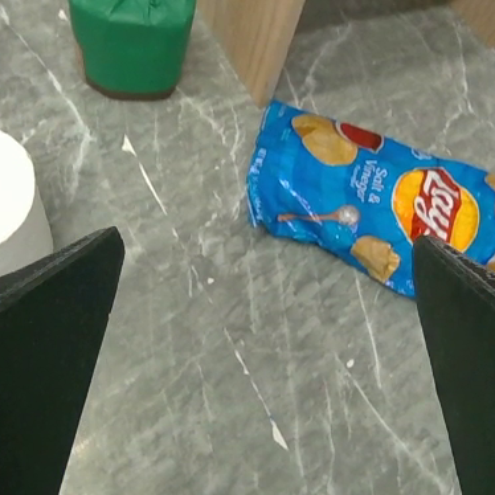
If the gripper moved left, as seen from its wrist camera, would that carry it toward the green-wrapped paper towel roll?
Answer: yes
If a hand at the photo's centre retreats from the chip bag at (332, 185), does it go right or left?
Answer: left
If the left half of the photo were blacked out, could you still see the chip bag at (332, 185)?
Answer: yes
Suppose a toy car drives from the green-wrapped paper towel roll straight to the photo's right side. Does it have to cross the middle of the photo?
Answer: yes
